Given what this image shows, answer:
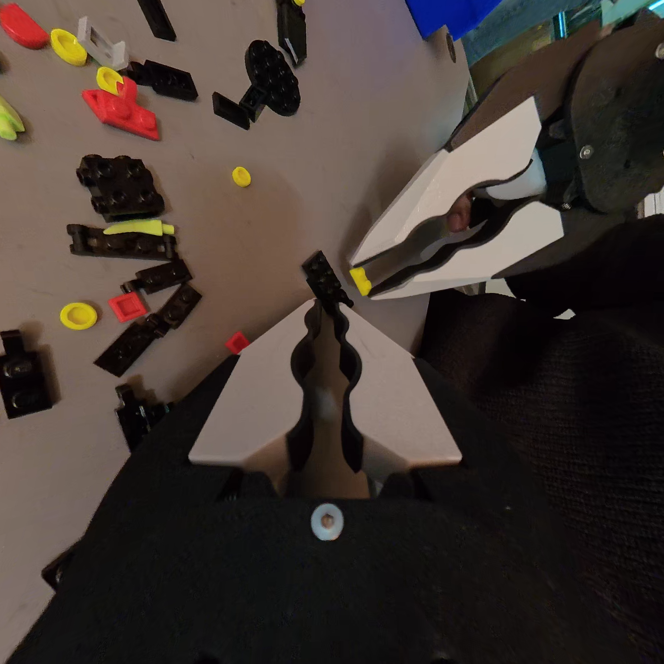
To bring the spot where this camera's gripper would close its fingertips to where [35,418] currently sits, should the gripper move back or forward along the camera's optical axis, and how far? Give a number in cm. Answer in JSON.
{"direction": "back", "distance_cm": 7.8}

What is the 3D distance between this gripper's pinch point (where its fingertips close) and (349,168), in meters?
0.103

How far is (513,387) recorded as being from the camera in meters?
0.205

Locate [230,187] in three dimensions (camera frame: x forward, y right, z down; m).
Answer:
(0.123, -0.045, -0.063)

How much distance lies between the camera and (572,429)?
17.6 cm

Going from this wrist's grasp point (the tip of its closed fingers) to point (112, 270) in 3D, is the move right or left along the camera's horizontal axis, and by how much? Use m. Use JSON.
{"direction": "left", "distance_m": 0.071}

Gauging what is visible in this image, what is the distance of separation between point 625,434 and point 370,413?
0.184 metres

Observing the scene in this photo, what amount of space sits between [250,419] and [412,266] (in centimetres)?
11.5

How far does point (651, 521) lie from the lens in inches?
5.47

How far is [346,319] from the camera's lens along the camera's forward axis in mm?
118

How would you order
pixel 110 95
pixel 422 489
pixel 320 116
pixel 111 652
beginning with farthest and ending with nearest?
1. pixel 320 116
2. pixel 110 95
3. pixel 422 489
4. pixel 111 652

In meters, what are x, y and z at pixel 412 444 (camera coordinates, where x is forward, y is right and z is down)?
(0.068, 0.020, 0.027)

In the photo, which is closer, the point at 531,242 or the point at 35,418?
the point at 35,418

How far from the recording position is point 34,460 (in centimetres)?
7.4

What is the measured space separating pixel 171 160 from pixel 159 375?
80 millimetres

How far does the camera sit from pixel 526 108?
119mm

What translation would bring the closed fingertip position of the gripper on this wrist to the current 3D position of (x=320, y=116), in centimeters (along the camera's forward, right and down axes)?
(1.8, -0.7, -11.8)

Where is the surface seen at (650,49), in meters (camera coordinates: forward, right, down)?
(0.114, 0.130, -0.115)

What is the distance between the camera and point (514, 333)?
0.250m

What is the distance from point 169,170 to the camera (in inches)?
4.12

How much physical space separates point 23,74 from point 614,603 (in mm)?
299

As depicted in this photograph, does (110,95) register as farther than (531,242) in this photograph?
No

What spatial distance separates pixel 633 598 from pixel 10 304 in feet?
0.862

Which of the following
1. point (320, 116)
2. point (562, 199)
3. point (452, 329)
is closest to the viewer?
point (562, 199)

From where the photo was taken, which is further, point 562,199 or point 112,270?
point 562,199

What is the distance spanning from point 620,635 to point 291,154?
0.276 meters

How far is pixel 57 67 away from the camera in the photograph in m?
0.083
